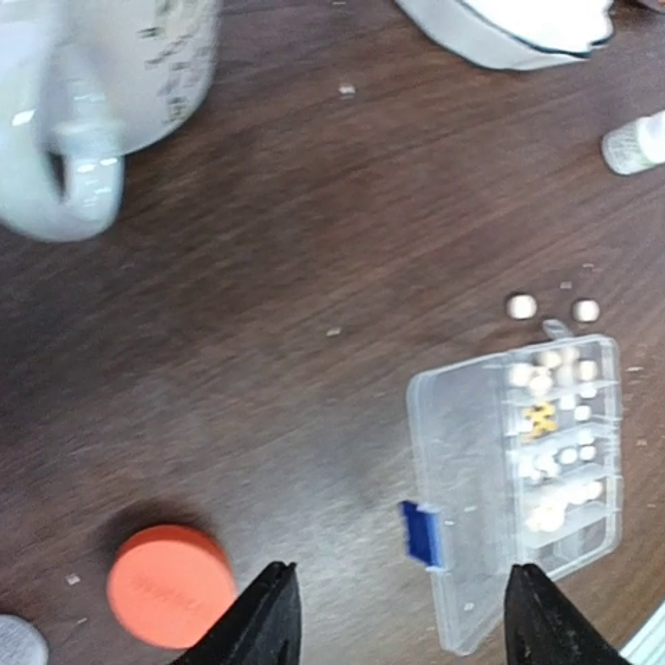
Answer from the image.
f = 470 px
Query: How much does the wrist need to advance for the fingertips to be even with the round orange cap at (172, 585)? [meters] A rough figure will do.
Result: Approx. 0.04 m.
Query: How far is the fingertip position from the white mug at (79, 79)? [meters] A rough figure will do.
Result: Approx. 0.15 m.
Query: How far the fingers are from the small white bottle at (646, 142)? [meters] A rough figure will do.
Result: Approx. 0.26 m.
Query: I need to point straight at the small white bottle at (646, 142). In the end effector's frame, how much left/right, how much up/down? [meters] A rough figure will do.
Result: Right 0.14 m and up 0.10 m.
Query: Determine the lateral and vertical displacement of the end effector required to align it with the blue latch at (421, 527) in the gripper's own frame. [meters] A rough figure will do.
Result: Right 0.01 m and down 0.05 m.
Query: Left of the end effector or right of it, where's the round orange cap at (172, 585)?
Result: Left.
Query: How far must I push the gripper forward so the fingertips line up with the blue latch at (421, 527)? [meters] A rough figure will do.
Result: Approx. 0.06 m.
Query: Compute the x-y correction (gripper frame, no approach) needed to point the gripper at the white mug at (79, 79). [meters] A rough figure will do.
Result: Left 0.09 m and up 0.11 m.
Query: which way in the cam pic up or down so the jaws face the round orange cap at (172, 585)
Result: Down.
